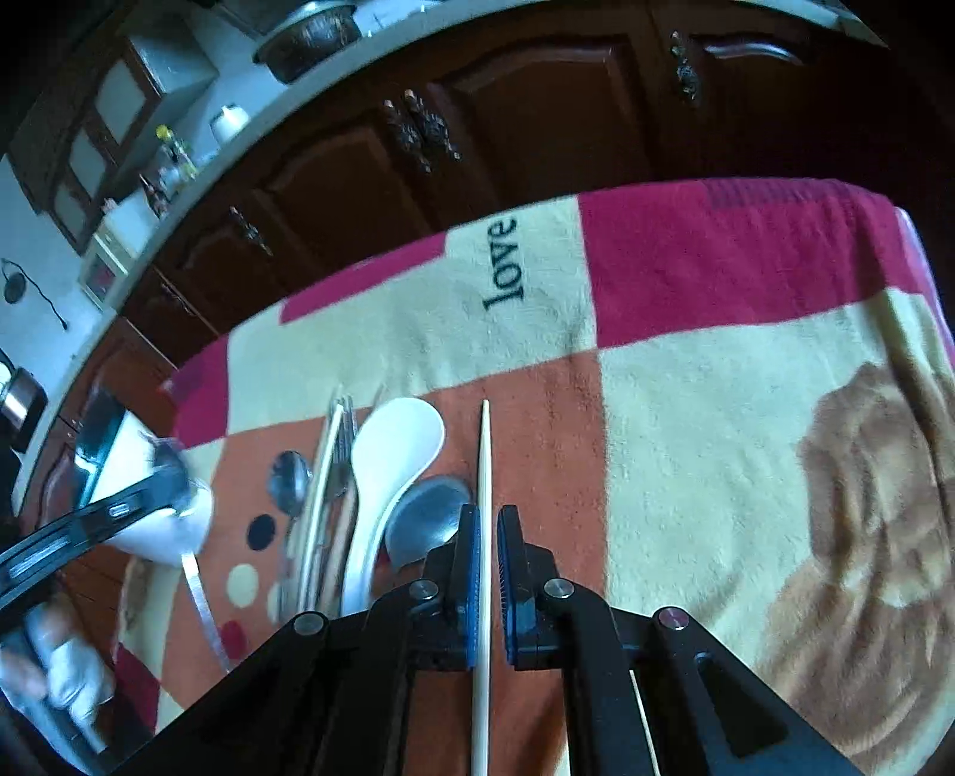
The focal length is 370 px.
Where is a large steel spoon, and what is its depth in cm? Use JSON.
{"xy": [427, 513], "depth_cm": 16.5}
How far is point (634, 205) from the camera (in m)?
0.17
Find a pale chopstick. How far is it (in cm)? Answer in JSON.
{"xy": [484, 464], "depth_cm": 17.3}
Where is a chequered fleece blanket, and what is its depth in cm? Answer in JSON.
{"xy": [686, 388], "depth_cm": 15.1}
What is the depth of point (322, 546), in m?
0.18
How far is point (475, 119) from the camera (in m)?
0.41
